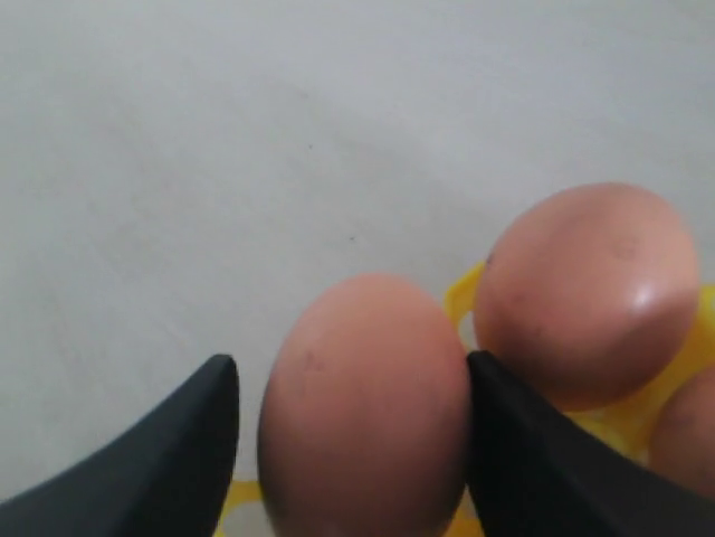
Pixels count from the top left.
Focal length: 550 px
how to center the jaws on the tray cup at pixel (626, 420)? left or right, up or down, how much
Answer: 6.7 centimetres to the right; 1.6 centimetres down.
How far must the jaws travel forward to reach the level of the tray cup at pixel (626, 420)?
Answer: 1.1 centimetres.
Give the straight-line distance between the brown egg at pixel (363, 414) and the tool tip.
Answer: 2.9 centimetres.
